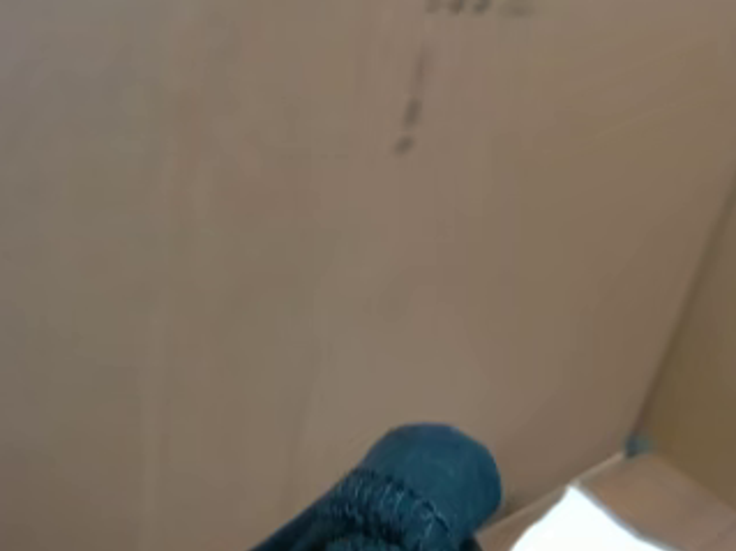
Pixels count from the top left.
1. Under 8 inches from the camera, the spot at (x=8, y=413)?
No.
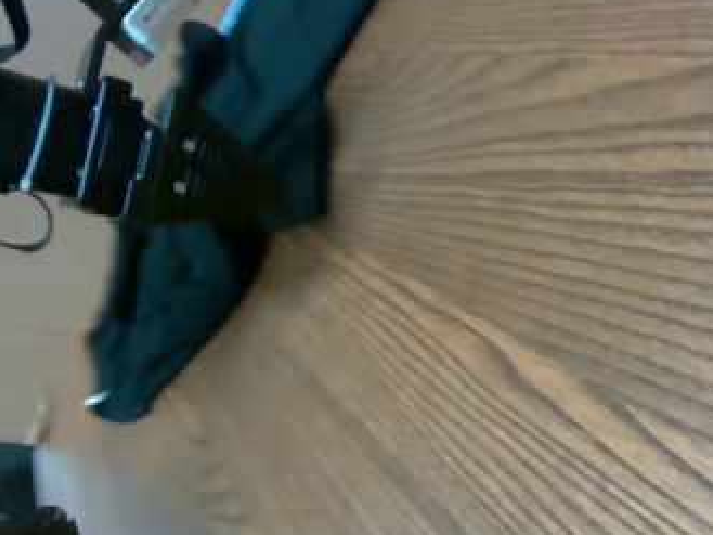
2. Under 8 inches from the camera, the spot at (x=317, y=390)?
No.
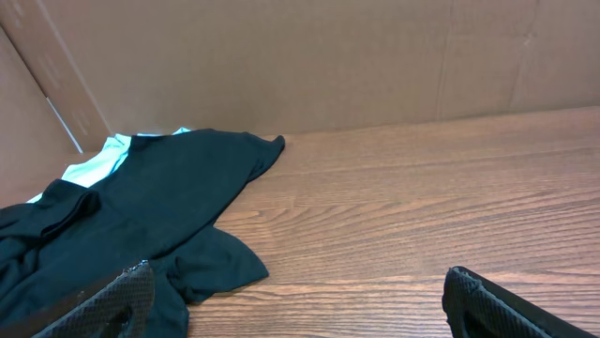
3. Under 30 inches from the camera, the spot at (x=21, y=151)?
Yes.
